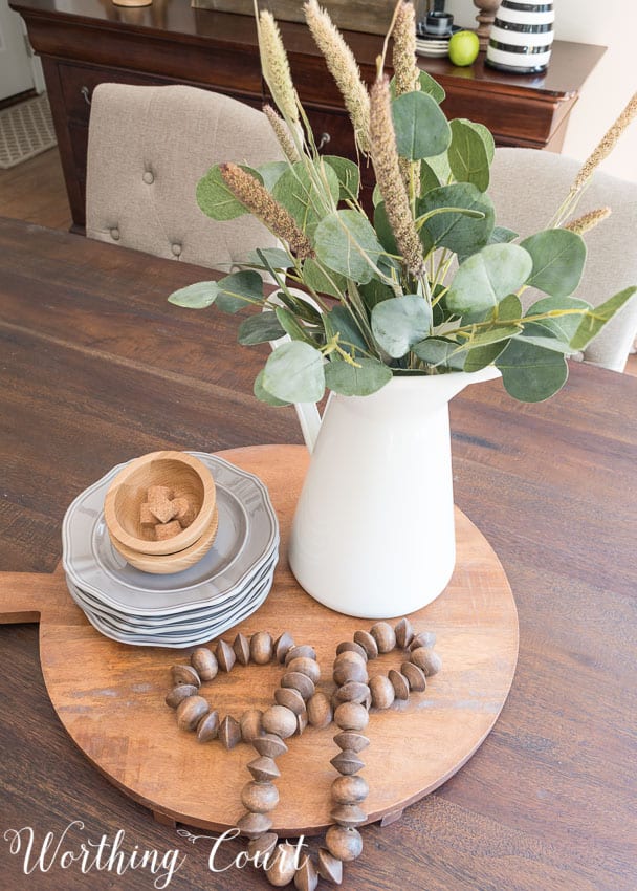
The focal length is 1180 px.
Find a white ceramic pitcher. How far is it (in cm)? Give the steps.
Location: (379, 497)
Opposite edges: (352, 614), (407, 377)
Size in pixels = √((407 − 352)² + (614 − 377)²) = 243 px
True size ≈ 25.0 cm
Depth = focal length × true size / size in pixels = 1180 × 25.0 / 243 = 121.4 cm
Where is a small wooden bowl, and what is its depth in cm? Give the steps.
Location: (137, 493)
Opposite edges: (108, 529), (210, 472)
Size in pixels = √((210 − 108)² + (529 − 472)²) = 117 px
True size ≈ 12.6 cm
Depth = focal length × true size / size in pixels = 1180 × 12.6 / 117 = 127.1 cm
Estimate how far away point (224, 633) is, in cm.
127.7
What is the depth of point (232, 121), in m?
2.134
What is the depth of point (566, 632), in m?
1.314
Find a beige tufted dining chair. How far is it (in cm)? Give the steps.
Location: (170, 170)
Opposite edges: (105, 84), (237, 260)
Size in pixels = √((237 − 105)² + (260 − 84)²) = 220 px
True size ≈ 41.4 cm
Depth = focal length × true size / size in pixels = 1180 × 41.4 / 220 = 222.1 cm
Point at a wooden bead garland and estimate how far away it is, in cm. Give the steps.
Location: (295, 719)
Opposite edges: (266, 876), (356, 631)
Size in pixels = √((356 − 266)² + (876 − 631)²) = 261 px
True size ≈ 25.9 cm
Depth = focal length × true size / size in pixels = 1180 × 25.9 / 261 = 117.1 cm
